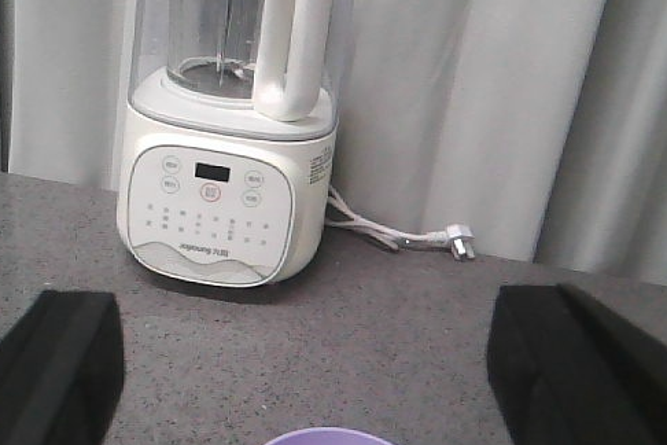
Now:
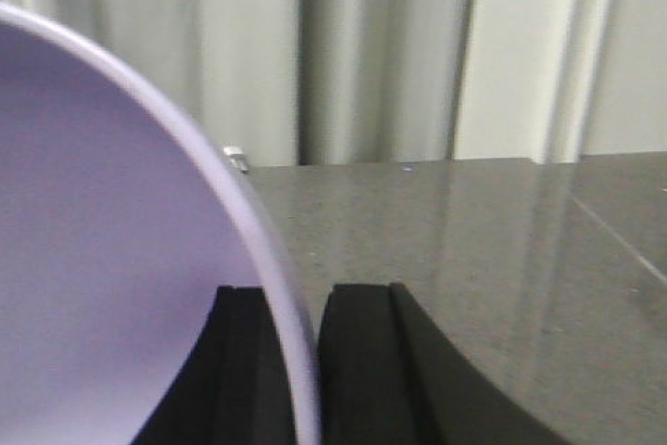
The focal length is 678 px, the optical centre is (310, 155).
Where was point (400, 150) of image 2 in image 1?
[659, 264]
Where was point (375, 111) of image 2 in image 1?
[640, 212]
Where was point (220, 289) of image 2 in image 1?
on the gripper
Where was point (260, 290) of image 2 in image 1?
on the gripper
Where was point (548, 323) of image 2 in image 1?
out of view
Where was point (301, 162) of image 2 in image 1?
[535, 260]
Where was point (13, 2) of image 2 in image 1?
[274, 26]
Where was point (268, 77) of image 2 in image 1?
[523, 151]
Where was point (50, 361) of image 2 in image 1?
out of view
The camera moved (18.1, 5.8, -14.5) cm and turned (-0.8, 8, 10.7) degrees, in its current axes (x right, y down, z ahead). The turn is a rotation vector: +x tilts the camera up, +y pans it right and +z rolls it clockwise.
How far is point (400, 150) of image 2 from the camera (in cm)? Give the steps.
In image 1: (659, 264)
Lens distortion: small
With the camera's turn undone = (659, 264) rotated by (0.8, -8, -10.7) degrees = (559, 194)
Disparity in x = 559 - 400 = 159 px
Pixels from centre = 559 - 310 = 249 px
Depth = (focal length * move right - pixels from centre * move ahead) / disparity = (678 * 18.1 - 249 * (-14.5)) / 159 = (12271.8 - (-3610.5)) / 159 = 15882.3 / 159 = 99.9 cm
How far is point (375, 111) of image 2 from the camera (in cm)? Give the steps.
In image 1: (640, 212)
Lens distortion: small
With the camera's turn undone = (640, 212) rotated by (0.8, -8, -10.7) degrees = (534, 149)
Disparity in x = 534 - 375 = 159 px
Pixels from centre = 534 - 310 = 224 px
Depth = (focal length * move right - pixels from centre * move ahead) / disparity = (678 * 18.1 - 224 * (-14.5)) / 159 = (12271.8 - (-3248)) / 159 = 15519.8 / 159 = 97.6 cm
